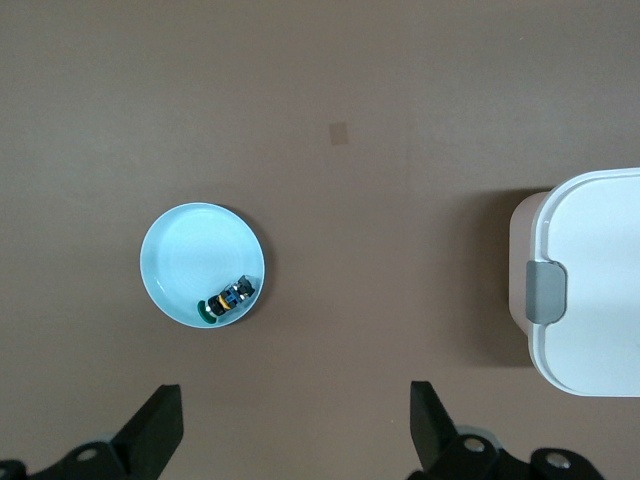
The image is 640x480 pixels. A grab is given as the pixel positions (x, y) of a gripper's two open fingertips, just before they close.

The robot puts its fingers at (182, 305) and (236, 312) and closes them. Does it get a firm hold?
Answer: No

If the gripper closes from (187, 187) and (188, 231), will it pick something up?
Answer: Yes

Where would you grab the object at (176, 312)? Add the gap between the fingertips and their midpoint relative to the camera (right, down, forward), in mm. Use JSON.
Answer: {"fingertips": [[215, 286], [236, 325]], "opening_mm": 66, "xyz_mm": [-143, 91, 571]}

